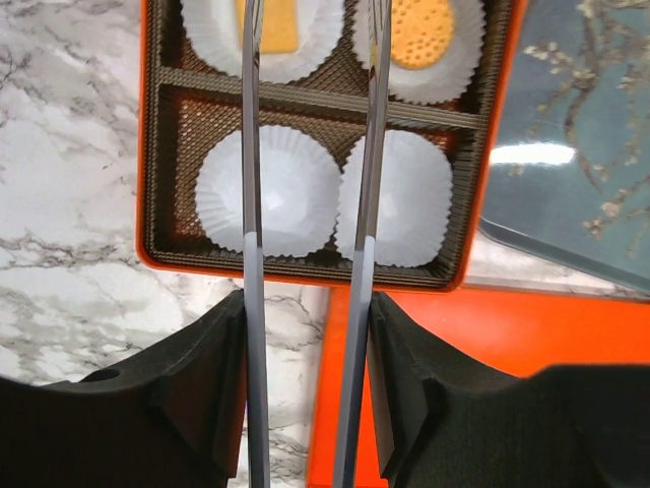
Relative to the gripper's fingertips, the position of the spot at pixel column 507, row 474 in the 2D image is lower.
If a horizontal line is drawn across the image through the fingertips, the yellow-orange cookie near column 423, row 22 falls above it.
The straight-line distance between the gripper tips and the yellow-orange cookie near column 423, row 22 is 20.1 cm.
